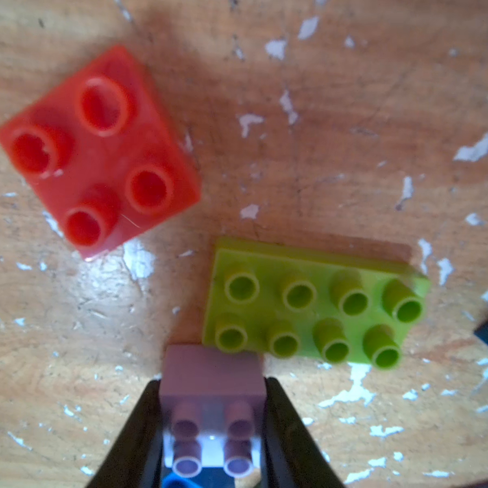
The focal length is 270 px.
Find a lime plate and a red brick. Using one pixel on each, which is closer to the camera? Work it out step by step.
Lime plate: at (313, 305), depth ~ 8.2 cm
Red brick: at (96, 151), depth ~ 5.5 cm
Compare the depths: 5.5 < 8.2
Closer to the camera: red brick
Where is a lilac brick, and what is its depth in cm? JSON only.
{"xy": [210, 367], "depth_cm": 8.8}
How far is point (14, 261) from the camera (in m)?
0.09
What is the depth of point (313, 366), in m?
0.10
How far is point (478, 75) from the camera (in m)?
0.07
